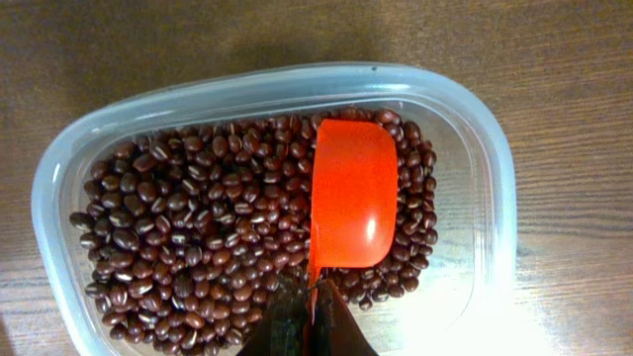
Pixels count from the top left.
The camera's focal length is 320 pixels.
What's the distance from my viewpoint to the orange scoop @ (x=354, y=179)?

The orange scoop @ (x=354, y=179) sits about 10.8 cm away.

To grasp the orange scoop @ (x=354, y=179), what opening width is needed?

I'd put it at 3.0 cm.

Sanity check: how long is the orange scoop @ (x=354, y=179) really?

Estimated 5.3 cm.

